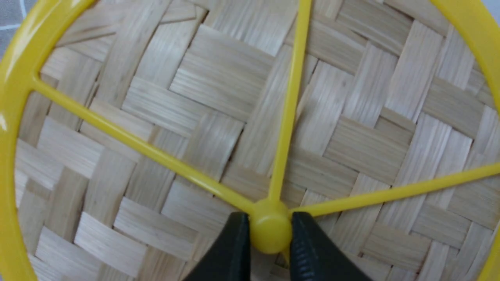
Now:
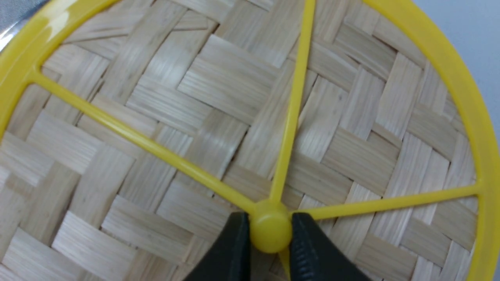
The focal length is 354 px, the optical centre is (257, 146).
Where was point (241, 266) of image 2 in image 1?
on the gripper
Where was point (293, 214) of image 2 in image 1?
on the gripper
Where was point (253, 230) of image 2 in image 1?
on the gripper
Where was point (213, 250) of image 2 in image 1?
on the gripper
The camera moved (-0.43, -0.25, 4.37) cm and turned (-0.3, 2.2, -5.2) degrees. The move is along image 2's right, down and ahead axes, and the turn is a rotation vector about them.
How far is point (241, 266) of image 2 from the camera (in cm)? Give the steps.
Same point in image 1: it moves with the camera, so can't triangulate
Estimated depth: about 8.6 cm
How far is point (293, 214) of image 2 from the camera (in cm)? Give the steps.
Same point in image 1: it moves with the camera, so can't triangulate
Estimated depth: about 11.2 cm
